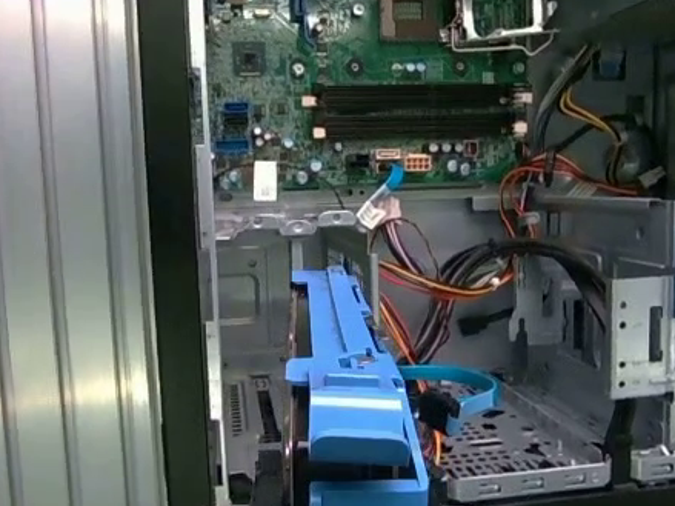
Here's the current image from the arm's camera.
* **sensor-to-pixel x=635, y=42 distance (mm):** 436
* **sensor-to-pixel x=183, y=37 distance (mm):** 242
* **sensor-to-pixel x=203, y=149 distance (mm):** 255
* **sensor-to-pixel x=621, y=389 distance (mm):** 312
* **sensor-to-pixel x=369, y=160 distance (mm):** 418
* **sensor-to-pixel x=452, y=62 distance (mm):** 427
